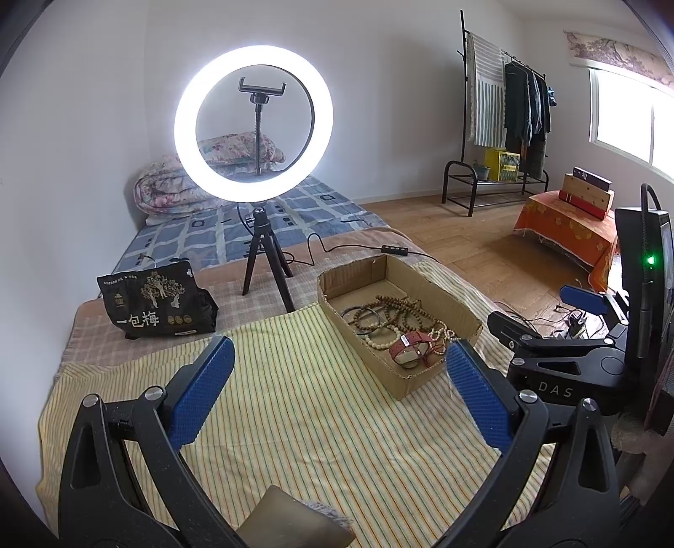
For this image, is the spot at pixel (458, 357) less than 4 cm away from the camera? (yes/no) Answer: No
Between the spot at pixel (458, 357) and the spot at pixel (169, 396), what's the distance? Answer: Approx. 11 cm
need distance the spot at pixel (297, 50) to the spot at pixel (425, 102) Answer: Approx. 108 cm
I'm trying to figure out how much farther back the spot at pixel (442, 96) is than the spot at pixel (204, 334). Any idea? Answer: Approx. 129 cm
From the spot at pixel (442, 96), how far is the spot at pixel (204, 334)? Answer: Approx. 232 cm
